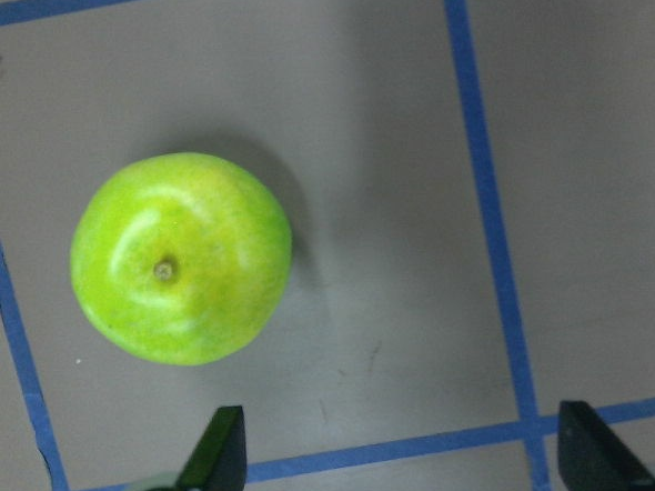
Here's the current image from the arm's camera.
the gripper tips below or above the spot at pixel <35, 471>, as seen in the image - above
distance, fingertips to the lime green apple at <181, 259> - 9.5 cm
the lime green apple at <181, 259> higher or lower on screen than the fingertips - higher
